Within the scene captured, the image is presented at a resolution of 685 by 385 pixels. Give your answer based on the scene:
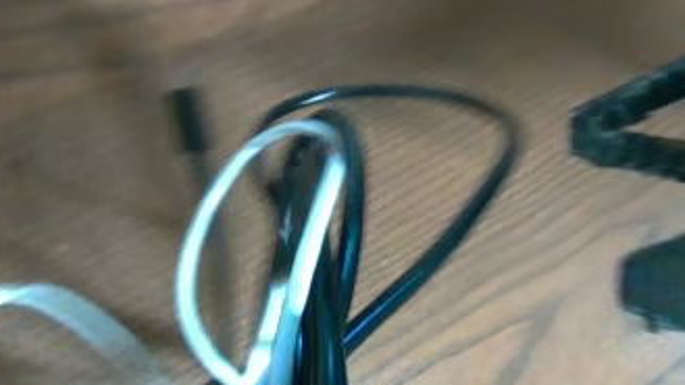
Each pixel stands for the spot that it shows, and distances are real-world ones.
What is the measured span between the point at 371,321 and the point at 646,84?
0.488 feet

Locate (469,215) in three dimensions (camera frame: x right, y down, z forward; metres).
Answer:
(0.061, 0.011, 0.324)

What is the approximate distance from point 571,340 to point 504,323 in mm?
41

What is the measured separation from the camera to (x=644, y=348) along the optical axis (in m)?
0.352

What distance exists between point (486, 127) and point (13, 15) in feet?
0.711

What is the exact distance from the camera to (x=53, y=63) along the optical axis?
26.1cm

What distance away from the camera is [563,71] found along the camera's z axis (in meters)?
0.367

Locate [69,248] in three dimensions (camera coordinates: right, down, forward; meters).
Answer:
(-0.101, 0.021, 0.250)

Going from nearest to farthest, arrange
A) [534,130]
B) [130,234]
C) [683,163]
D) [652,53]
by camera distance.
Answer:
[683,163] → [130,234] → [534,130] → [652,53]

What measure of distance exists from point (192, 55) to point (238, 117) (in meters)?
0.032

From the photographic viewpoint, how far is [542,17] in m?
0.368

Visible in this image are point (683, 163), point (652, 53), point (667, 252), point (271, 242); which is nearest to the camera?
point (667, 252)

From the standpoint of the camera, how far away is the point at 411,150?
318 mm

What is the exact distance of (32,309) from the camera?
24.1cm

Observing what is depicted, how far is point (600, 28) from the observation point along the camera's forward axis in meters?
0.385

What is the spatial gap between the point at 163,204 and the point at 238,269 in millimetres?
39

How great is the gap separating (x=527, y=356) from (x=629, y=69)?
0.592ft

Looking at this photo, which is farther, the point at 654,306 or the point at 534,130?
the point at 534,130

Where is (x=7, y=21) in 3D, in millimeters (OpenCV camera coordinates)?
(-128, -65, 257)

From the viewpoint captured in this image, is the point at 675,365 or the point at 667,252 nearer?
the point at 667,252

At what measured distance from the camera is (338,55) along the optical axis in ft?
1.026

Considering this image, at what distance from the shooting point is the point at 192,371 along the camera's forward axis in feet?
0.850

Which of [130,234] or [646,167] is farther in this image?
[130,234]
